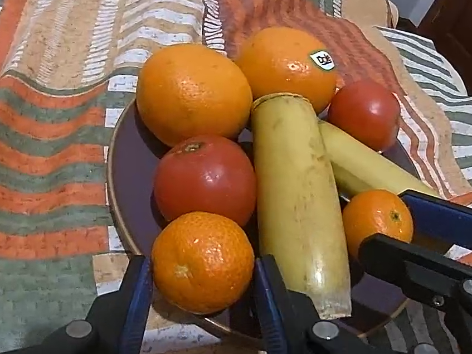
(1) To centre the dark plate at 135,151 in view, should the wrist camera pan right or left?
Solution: left
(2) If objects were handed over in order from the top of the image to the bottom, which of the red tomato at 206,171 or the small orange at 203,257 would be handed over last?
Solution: the small orange
